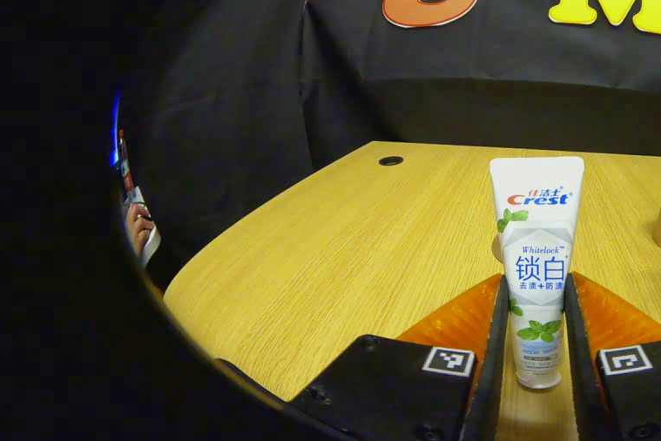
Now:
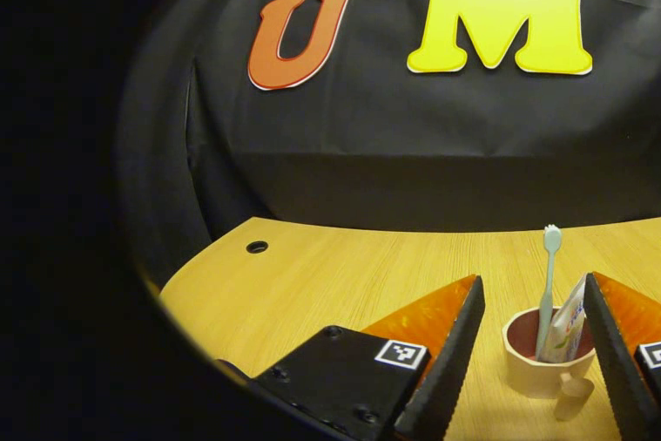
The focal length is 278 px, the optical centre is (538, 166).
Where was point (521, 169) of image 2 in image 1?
[634, 103]
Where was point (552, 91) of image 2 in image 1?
[659, 47]
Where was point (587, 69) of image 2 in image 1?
out of view
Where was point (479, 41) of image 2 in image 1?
[605, 4]
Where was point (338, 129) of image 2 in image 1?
[486, 61]
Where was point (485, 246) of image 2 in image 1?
[605, 159]
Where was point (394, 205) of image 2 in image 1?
[530, 124]
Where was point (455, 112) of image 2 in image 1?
[589, 55]
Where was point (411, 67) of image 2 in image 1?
[552, 17]
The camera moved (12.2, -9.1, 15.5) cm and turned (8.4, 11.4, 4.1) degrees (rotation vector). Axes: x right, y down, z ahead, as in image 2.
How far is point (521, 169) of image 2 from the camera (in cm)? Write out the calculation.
Same point in image 1: (634, 103)
Lens distortion: too large to triangulate
Depth by eye: about 50.6 cm
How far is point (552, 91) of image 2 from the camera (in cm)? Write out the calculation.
Same point in image 1: (659, 47)
Lens distortion: too large to triangulate
Depth by eye: about 49.6 cm
